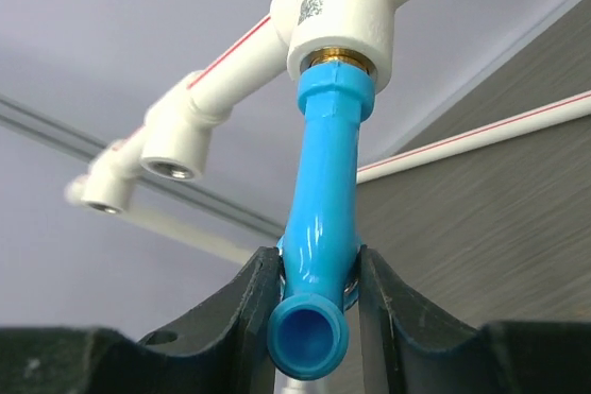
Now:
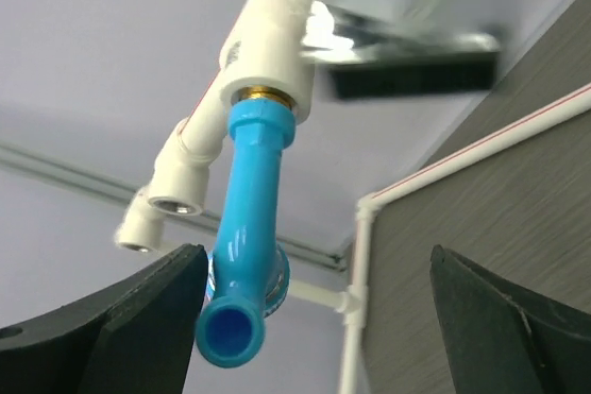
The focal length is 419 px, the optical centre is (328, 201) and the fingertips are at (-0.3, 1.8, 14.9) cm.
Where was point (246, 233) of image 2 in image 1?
[323, 221]
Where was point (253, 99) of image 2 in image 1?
[330, 63]
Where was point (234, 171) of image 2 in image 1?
[306, 147]
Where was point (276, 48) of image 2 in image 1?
[366, 6]
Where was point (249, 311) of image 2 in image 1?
[329, 313]
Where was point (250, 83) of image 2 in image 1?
[331, 44]
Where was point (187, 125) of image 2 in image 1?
[201, 80]
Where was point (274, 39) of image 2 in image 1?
out of view
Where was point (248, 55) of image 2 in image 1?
[333, 11]
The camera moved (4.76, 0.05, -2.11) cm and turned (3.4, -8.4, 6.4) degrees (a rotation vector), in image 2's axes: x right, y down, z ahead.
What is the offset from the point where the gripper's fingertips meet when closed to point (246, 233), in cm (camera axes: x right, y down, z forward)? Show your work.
Same point in image 1: (323, 221)
Lens distortion: small
Without the rotation = (323, 221) rotated by (-3.4, 8.4, -6.4) degrees = (388, 243)
Disparity in x = 388 − 246 = 142 px
Pixels from centre = 388 − 328 = 60 px
Depth = (focal length × move right − pixels from centre × move ahead) / disparity = (419 × 4.76 − 60 × (-2.11)) / 142 = (1994.44 − (-126.6)) / 142 = 2121.04 / 142 = 14.9 cm
Right of the camera = (x − centre x) × depth / focal length = (246 − 328) × 14.9 / 419 = -2.9 cm
Down from the camera = (y − centre y) × depth / focal length = (233 − 201) × 14.9 / 419 = 1.1 cm
From the fingertips = (right, down, depth) − fingertips = (-2.9, 1.1, 14.9) − (-0.3, 1.8, 14.9) = (-2.6, -0.7, 0.0) cm
Between the fingers? maybe
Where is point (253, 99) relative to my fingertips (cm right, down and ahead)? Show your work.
Same point in image 1: (330, 63)
Lens distortion: small
Without the rotation = (330, 63) rotated by (-3.4, 8.4, -6.4) degrees = (377, 86)
Disparity in x = 377 − 253 = 124 px
Pixels from centre = 377 − 328 = 49 px
Depth = (focal length × move right − pixels from centre × move ahead) / disparity = (419 × 4.76 − 49 × (-2.11)) / 124 = (1994.44 − (-103.39)) / 124 = 2097.83 / 124 = 16.9 cm
Right of the camera = (x − centre x) × depth / focal length = (253 − 328) × 16.9 / 419 = -3.0 cm
Down from the camera = (y − centre y) × depth / focal length = (99 − 201) × 16.9 / 419 = -4.1 cm
From the fingertips = (right, down, depth) − fingertips = (-3.0, -4.1, 16.9) − (-0.3, 1.8, 14.9) = (-2.7, -5.9, 2.0) cm
Between the fingers? no
